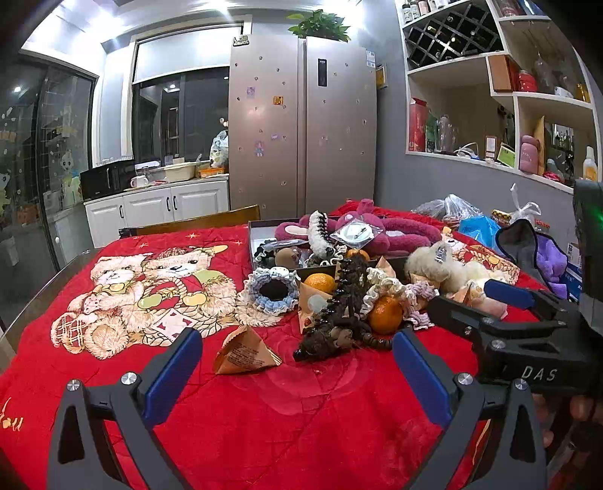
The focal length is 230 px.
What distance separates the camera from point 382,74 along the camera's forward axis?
107.1 centimetres

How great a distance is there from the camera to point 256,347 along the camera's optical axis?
186 millimetres

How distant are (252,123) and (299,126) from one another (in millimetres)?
260

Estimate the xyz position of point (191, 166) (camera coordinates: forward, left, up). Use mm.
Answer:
(1607, 838, 748)

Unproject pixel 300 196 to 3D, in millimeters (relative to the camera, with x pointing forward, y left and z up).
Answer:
(1333, -26, 377)

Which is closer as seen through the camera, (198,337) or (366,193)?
(198,337)

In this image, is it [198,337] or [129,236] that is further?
[129,236]

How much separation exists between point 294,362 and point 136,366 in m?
0.158

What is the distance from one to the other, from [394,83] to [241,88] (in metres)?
0.904

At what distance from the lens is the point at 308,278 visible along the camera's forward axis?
0.271 m

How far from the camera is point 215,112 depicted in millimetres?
1690

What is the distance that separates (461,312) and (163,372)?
0.505 feet

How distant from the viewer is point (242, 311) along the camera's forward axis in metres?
0.266

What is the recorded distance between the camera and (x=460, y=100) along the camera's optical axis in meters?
0.741

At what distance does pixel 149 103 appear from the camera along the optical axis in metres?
1.496

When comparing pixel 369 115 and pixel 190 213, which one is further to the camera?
pixel 190 213

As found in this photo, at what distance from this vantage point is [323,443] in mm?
125

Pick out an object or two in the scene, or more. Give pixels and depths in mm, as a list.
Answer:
- red blanket (264, 407): 153 mm
- paper packet (245, 352): 177 mm
